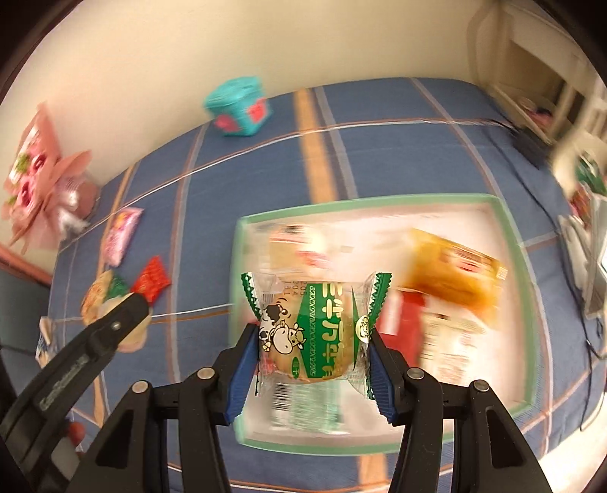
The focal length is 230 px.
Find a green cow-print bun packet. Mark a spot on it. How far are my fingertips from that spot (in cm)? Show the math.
Where the fingertips would meet: at (309, 331), depth ~ 12.9 cm
Green cow-print bun packet: at (315, 327), depth ~ 10.4 cm
Forward = object depth - fingertip depth = 10.4 - 12.9 = -2.5 cm
Right of the fingertips ~ 0.2 cm
Down from the fingertips ~ -0.9 cm
Straight-line distance = sqrt(forward**2 + right**2 + down**2) = sqrt((-2.5)**2 + 0.2**2 + (-0.9)**2) = 2.7 cm
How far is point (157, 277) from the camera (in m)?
0.269
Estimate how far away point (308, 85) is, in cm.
36.8
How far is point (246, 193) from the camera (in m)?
0.285
